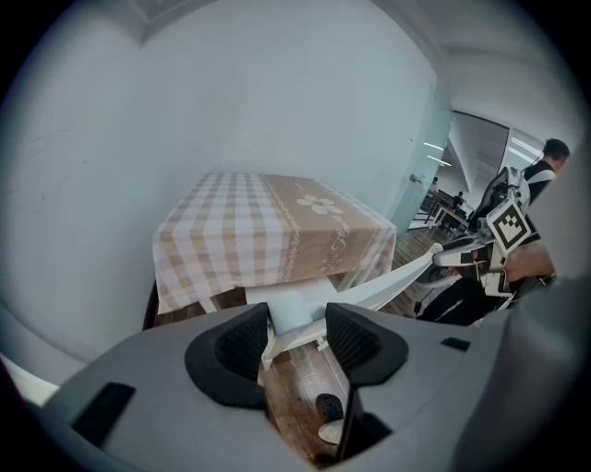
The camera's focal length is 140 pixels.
- From the camera's point of view, how much farther is the spot at x=405, y=245 than the spot at x=328, y=353 (mm)?
- 1331 mm.
- From the camera's point of view, how much farther is the spot at x=418, y=217 than the spot at x=272, y=249 (mm)?
- 2652 mm.
- From the camera's point of view, how much farther is the spot at x=254, y=150 than the spot at x=281, y=272 (mm)?
- 315 mm.
- Estimate depth: the spot at x=296, y=352. In mm, please.
- 672 mm.
- In three-dimensional space, how far apart are the spot at x=272, y=249 and the spot at x=281, y=272 (mm)?
- 106 mm.
- How far apart are the spot at x=296, y=352 and the spot at x=418, y=217 in real space, point to point (mm)?
- 4211 mm.
- how far away is the spot at x=254, y=150 from the spot at x=405, y=245
In mm, please.
- 2573 mm.
